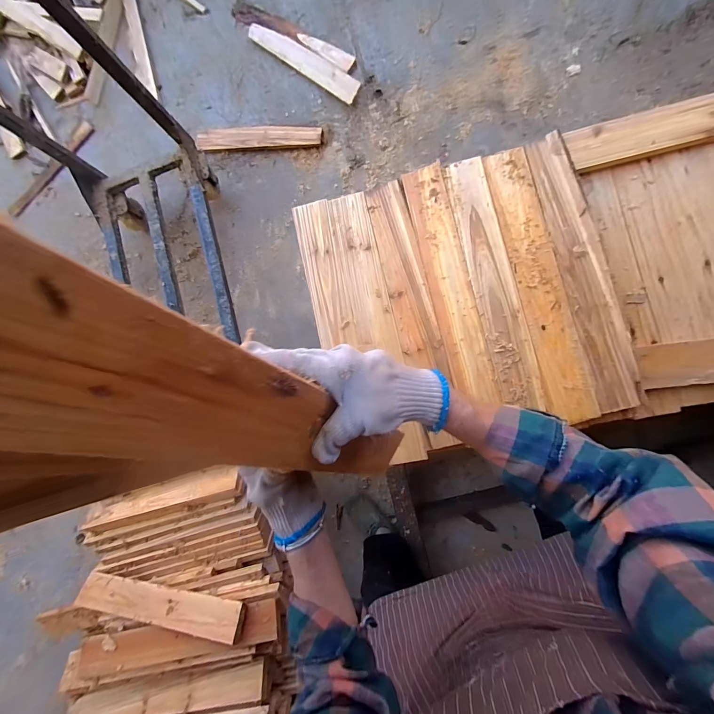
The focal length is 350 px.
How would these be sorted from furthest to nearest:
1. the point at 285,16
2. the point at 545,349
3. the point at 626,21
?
the point at 285,16 → the point at 626,21 → the point at 545,349

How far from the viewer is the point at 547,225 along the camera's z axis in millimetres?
602

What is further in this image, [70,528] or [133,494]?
[70,528]

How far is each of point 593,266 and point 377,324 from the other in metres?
0.38

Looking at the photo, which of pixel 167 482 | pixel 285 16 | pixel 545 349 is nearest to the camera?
pixel 545 349

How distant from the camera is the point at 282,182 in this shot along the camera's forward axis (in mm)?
1248

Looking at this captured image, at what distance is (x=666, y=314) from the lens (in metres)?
0.60

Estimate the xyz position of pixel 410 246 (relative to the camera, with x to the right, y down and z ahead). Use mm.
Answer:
(97, -201, 633)

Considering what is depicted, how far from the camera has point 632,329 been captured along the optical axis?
0.61 meters

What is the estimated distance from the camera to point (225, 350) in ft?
0.62

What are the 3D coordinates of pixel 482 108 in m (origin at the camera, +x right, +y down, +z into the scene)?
(0.423, -0.835, 1.171)

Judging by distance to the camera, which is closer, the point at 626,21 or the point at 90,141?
the point at 626,21

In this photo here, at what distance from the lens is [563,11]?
1.14 m

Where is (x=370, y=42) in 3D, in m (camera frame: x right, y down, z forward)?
(0.048, -1.100, 1.217)

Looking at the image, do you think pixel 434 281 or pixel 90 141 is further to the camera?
pixel 90 141

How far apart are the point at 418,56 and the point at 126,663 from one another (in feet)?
6.26

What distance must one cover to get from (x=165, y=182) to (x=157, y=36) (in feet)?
1.93

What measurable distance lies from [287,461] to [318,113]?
1326 mm

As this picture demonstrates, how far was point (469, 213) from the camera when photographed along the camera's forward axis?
623 millimetres

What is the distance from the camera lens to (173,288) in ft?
3.57

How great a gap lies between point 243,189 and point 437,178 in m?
0.89

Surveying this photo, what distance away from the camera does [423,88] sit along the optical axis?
1195 millimetres

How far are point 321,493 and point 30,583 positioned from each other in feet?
4.03
